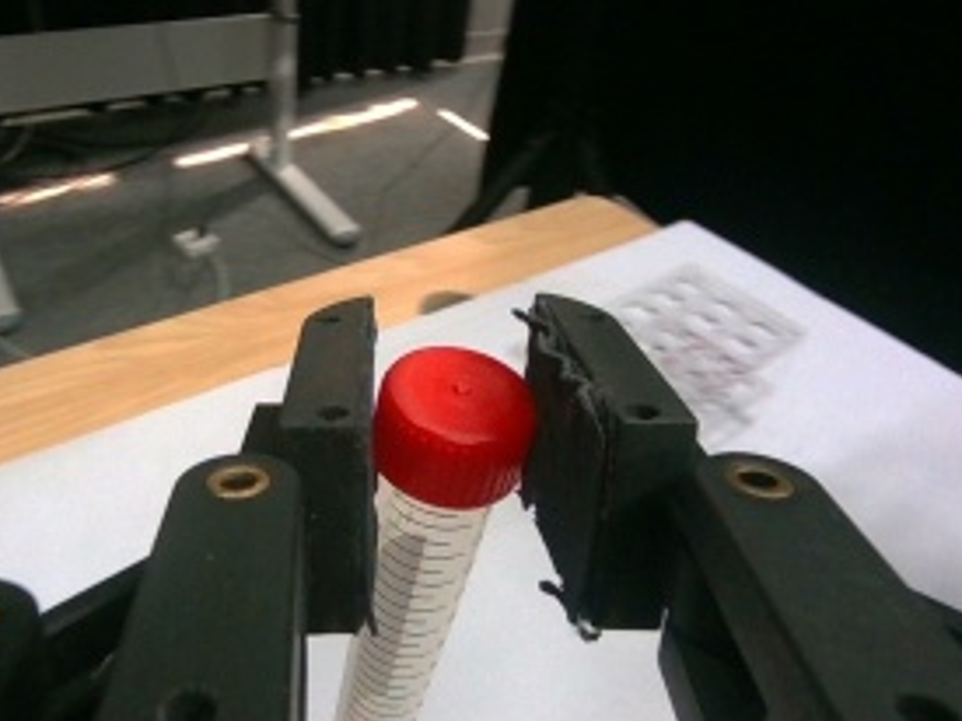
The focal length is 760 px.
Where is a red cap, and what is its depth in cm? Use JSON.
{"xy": [456, 411], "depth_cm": 9.2}
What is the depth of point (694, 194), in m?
1.34
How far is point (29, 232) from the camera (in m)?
1.65
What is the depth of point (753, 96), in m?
1.18
